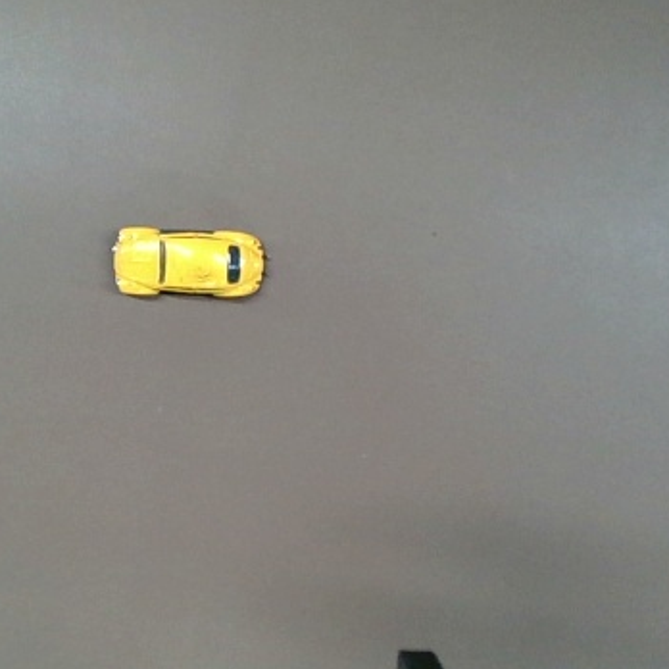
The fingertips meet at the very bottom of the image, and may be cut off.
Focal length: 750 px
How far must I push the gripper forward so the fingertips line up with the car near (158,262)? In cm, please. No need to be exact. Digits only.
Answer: 37
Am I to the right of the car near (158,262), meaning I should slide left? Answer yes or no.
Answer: Yes.
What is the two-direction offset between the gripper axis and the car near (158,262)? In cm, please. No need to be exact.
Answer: left by 4, then up by 11
